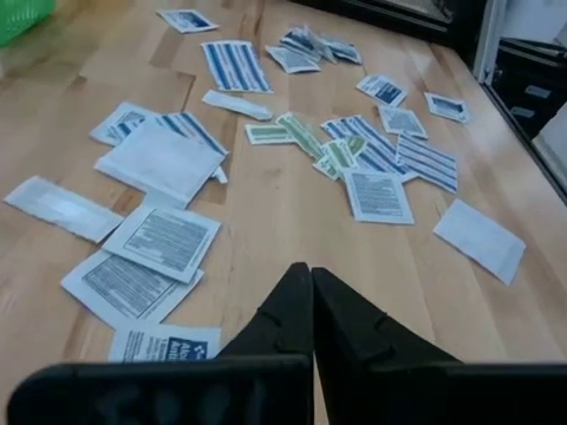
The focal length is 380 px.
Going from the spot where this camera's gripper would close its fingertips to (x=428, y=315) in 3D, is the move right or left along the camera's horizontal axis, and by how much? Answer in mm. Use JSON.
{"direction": "right", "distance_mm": 77}

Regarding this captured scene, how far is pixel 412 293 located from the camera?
0.776 feet

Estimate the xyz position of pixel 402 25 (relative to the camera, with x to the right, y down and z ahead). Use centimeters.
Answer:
(18.0, -28.5, 58.2)

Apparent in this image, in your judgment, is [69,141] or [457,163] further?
[457,163]

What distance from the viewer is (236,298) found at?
0.661 feet

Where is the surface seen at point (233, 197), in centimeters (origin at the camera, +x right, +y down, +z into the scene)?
(-3.3, -1.0, 25.2)

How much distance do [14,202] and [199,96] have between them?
16.8cm

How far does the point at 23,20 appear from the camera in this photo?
30.6 centimetres

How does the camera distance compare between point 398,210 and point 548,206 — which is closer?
point 398,210

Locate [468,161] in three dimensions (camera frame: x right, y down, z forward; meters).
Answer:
(0.178, -0.050, 0.370)

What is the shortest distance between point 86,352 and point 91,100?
195mm

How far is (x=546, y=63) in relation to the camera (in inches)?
24.66

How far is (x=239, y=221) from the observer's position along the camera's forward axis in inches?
9.42

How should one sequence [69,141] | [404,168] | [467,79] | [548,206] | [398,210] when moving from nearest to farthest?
[69,141] < [398,210] < [404,168] < [548,206] < [467,79]

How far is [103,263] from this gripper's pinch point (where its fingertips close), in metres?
0.131

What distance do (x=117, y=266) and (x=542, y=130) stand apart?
76.7 cm

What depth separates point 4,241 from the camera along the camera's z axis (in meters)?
0.188

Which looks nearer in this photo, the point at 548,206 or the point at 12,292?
the point at 12,292

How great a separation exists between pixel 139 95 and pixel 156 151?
7.4 centimetres

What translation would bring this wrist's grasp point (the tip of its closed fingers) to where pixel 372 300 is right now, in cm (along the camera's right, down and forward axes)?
(4.3, 3.2, 11.5)

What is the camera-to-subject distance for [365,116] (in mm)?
376

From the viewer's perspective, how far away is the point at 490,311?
244 mm

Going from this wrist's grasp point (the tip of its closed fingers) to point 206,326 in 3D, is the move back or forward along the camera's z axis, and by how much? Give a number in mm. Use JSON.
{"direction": "forward", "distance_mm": 76}

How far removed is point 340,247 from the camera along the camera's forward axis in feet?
0.811

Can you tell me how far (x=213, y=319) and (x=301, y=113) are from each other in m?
0.219

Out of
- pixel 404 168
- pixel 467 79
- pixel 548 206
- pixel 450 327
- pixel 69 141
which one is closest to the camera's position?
pixel 450 327

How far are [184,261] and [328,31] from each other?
1.376 ft
